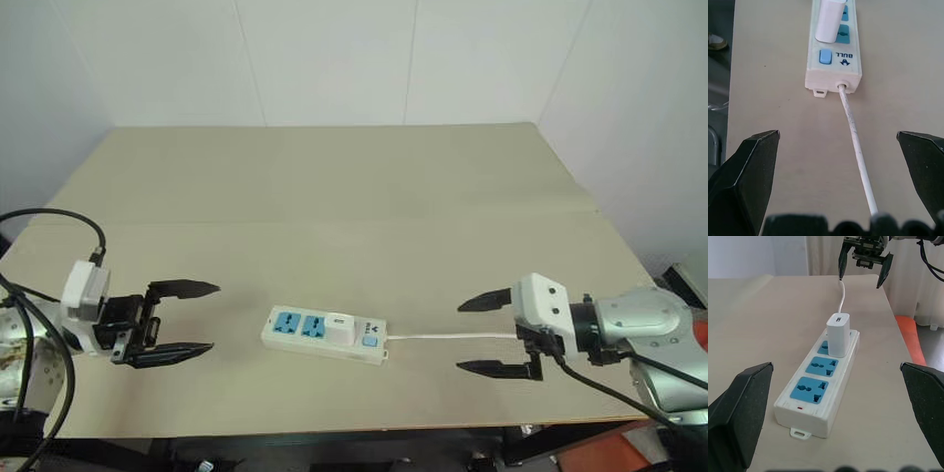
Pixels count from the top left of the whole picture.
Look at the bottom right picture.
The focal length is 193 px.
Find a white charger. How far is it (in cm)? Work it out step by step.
Pixel: (837, 334)
Edge pixels: (837, 312), (839, 357)
Size in pixels = √((839 − 837)² + (357 − 312)²) = 45 px
Physical size ≈ 5.8 cm
Distance from the camera = focal length × physical size ÷ size in pixels = 193 × 5.8 ÷ 45 = 24.9 cm
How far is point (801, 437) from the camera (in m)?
0.204
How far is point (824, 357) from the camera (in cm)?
25.4
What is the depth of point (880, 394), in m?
0.243
